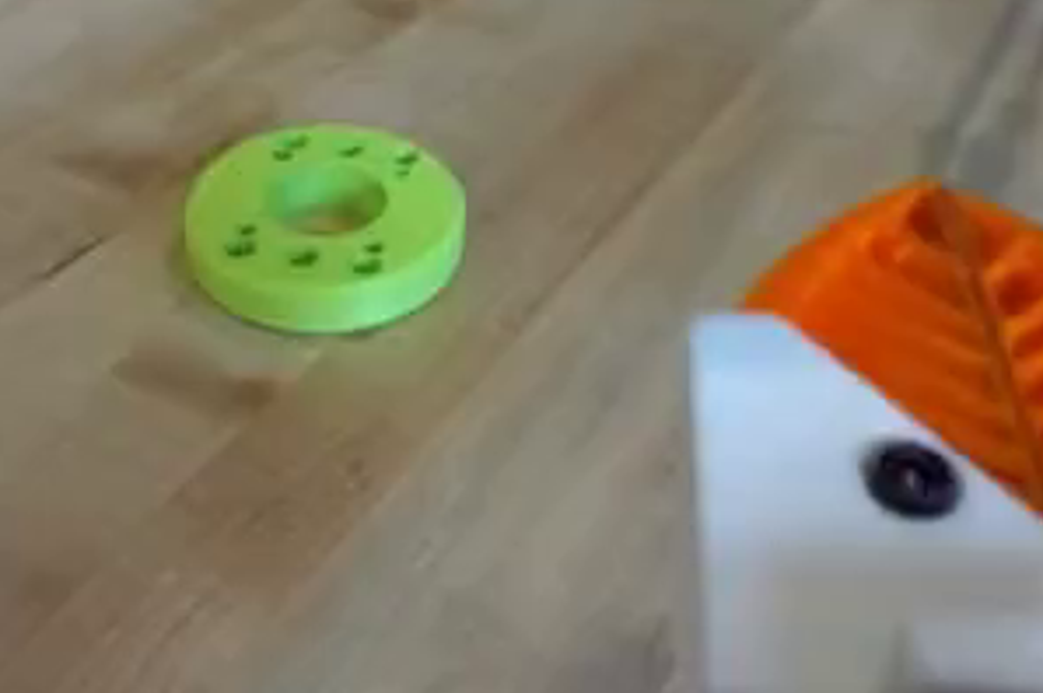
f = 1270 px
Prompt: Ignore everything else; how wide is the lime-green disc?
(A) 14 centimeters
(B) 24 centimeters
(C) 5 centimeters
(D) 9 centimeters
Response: (D)

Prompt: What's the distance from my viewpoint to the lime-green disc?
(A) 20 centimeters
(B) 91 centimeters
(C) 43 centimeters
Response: (C)

